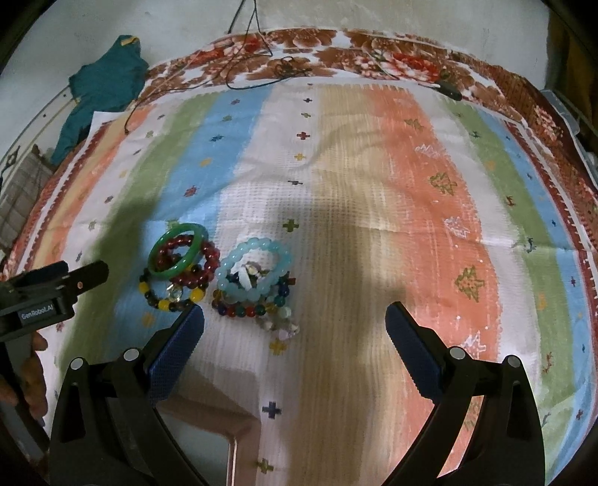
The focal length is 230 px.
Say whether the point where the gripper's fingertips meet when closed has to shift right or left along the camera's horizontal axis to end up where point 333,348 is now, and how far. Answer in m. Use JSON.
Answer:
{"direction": "right", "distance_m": 0.027}

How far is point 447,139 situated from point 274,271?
35.1 centimetres

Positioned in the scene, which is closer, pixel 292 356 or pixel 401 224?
pixel 292 356

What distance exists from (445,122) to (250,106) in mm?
371

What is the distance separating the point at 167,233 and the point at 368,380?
25.3 centimetres

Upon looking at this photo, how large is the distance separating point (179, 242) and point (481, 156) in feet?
1.55

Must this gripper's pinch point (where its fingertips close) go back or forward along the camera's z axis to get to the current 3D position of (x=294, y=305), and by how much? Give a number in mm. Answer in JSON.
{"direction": "forward", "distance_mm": 63}

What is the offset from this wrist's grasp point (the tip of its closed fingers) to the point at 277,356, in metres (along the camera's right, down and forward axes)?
(-0.018, 0.055, 0.043)

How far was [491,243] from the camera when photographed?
0.666 ft

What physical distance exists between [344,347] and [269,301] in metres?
0.07

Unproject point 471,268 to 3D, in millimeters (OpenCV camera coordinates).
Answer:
(182, 26, 191)

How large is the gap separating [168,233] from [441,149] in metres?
0.40

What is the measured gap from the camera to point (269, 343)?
0.18m

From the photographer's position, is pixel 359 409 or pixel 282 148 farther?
pixel 282 148

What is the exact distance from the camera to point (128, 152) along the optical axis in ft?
1.16

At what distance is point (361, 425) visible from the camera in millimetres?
136

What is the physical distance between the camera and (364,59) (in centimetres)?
45.6

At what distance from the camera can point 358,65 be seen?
448 mm

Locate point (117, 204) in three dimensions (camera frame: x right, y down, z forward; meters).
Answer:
(-0.291, -0.064, 0.281)

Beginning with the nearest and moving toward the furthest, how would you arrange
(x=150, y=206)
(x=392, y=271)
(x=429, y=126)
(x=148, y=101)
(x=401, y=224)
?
(x=392, y=271) → (x=401, y=224) → (x=150, y=206) → (x=429, y=126) → (x=148, y=101)

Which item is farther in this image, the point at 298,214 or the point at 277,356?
the point at 298,214

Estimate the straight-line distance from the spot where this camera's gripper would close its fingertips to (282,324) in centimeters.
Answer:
6.4

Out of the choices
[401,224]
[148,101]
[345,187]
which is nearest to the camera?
[401,224]

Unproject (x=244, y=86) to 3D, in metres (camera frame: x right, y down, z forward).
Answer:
(-0.125, -0.366, 0.433)

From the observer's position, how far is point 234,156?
0.30 meters

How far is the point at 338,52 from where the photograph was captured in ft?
1.55

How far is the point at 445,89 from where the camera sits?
390 millimetres
